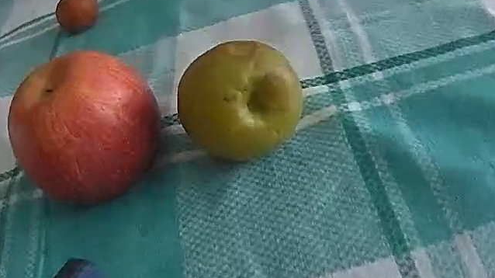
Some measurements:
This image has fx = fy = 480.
**Question:** For someone looking through this camera's viewfinder, is the red apple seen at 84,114 on their left or right?
**Answer:** left

**Question:** Listing them left to right as the camera sees them, which should I name first, the green fruit seen at 239,97 or the red apple?
**Answer:** the red apple

